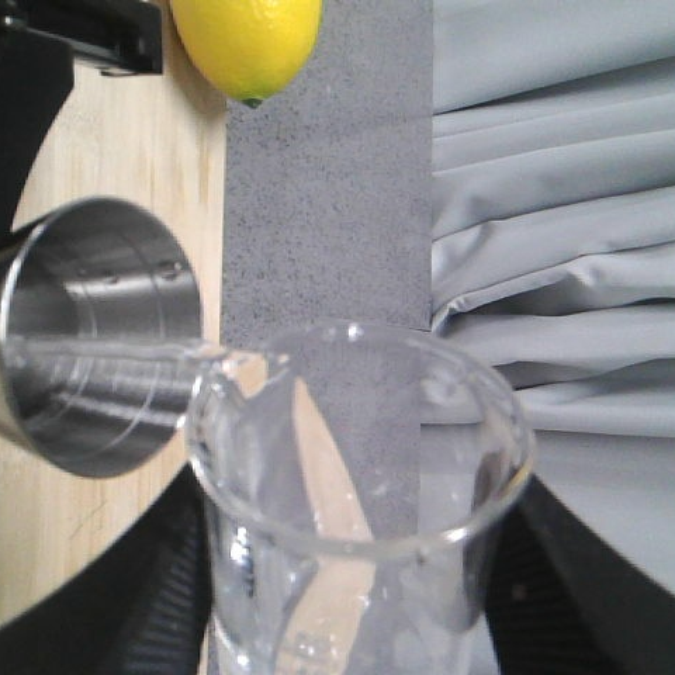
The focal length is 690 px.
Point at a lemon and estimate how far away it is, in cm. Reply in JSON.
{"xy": [248, 45], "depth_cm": 28.1}
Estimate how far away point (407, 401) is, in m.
0.120
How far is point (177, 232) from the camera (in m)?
0.306
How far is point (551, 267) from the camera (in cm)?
56.3
